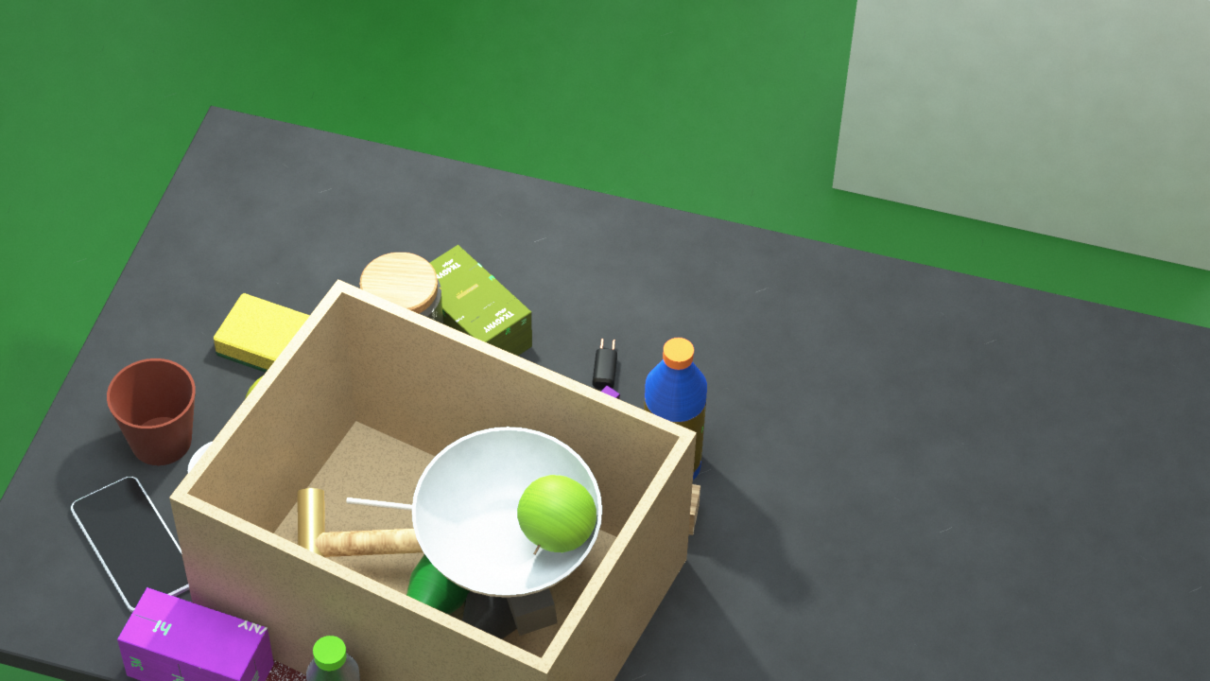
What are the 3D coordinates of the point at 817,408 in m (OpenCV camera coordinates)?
(0.229, 0.073, 2.615)

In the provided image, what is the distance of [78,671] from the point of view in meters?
2.401

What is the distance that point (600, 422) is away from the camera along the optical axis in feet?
7.756

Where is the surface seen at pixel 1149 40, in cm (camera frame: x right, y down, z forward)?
(77.5, -42.7, 345.1)

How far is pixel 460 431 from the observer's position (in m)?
2.502

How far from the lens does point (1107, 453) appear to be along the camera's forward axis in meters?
2.584

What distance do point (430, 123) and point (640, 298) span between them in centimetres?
131.9

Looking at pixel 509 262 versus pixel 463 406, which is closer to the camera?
pixel 463 406

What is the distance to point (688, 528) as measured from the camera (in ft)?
8.024

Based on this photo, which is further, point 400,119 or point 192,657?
point 400,119

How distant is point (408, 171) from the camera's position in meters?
2.818

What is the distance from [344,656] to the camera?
88.77 inches

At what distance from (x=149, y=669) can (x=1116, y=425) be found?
1.048 metres

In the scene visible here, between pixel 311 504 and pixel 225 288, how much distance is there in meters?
0.387

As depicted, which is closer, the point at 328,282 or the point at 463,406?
the point at 463,406

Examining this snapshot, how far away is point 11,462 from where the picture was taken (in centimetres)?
351.8

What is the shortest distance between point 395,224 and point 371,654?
63.8 cm
